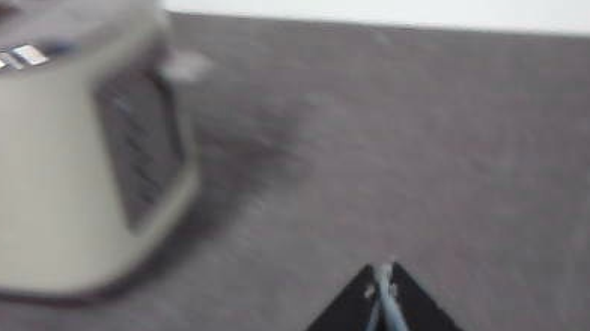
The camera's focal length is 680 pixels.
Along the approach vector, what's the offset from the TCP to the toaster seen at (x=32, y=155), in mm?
231 millimetres
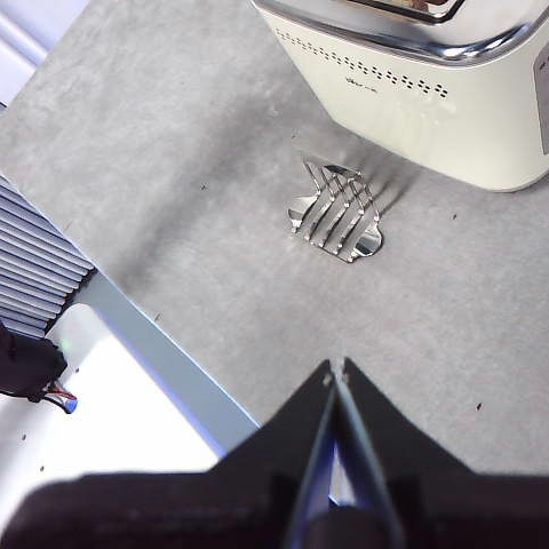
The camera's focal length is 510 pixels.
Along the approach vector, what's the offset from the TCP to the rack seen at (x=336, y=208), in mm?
395 millimetres
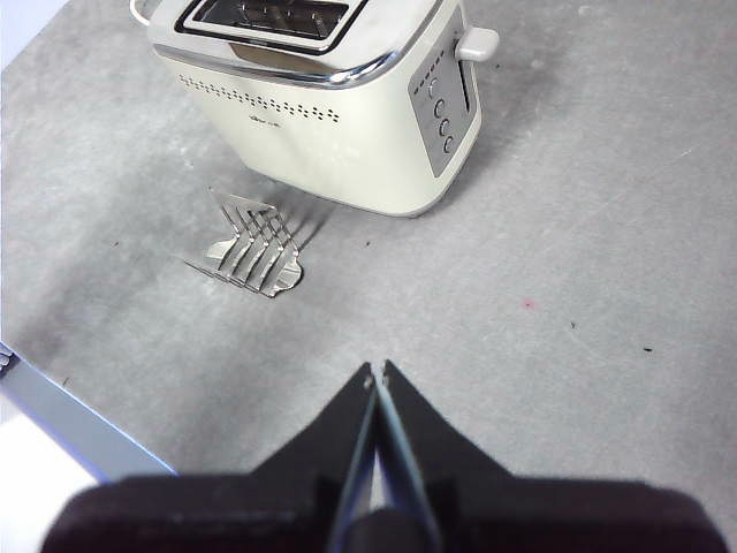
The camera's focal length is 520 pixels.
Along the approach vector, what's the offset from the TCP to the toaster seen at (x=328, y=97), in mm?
269 millimetres
